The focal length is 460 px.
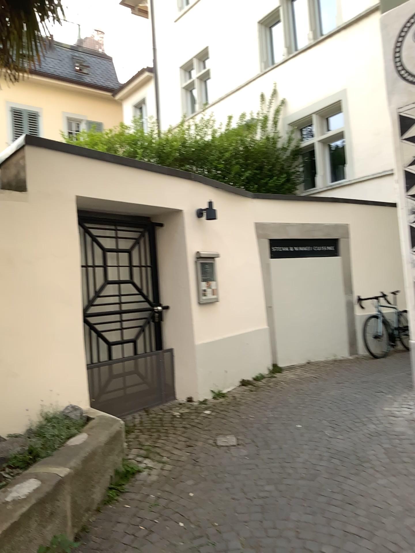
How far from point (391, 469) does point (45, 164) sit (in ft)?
11.5

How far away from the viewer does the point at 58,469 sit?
8.39 feet

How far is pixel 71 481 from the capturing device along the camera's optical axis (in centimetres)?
258

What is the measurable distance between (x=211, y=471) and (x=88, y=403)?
4.06ft

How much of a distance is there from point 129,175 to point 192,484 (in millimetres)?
2817

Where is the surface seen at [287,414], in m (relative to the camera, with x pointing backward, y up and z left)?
(-4.50, -1.36, -0.77)

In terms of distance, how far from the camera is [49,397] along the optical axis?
362 cm

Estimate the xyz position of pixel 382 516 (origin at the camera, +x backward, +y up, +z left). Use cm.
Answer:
(-270, -141, -102)

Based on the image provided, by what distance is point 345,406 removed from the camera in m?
4.64

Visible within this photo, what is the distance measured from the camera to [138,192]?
180 inches

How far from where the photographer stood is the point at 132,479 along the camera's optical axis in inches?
127

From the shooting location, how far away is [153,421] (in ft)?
14.5

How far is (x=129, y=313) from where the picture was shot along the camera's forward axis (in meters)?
5.00

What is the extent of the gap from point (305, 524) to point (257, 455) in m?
0.96

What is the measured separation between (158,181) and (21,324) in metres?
2.07

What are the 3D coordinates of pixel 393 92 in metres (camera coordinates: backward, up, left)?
(-4.92, 1.93, -1.97)

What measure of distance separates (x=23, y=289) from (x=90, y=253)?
1.14 meters

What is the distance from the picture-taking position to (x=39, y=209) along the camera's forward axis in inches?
145
